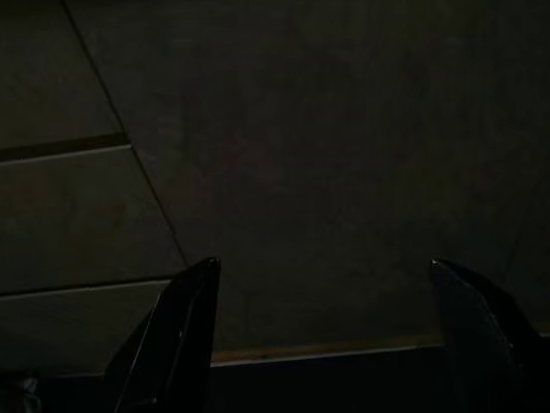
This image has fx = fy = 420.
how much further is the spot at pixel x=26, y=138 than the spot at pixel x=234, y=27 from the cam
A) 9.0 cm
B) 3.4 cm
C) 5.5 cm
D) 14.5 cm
A)
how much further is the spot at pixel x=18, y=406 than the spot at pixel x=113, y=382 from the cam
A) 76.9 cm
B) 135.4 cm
A)
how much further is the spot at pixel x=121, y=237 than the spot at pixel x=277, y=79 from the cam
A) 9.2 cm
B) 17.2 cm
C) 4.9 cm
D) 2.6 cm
B)
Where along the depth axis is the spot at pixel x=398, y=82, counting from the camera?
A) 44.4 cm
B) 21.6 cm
A)
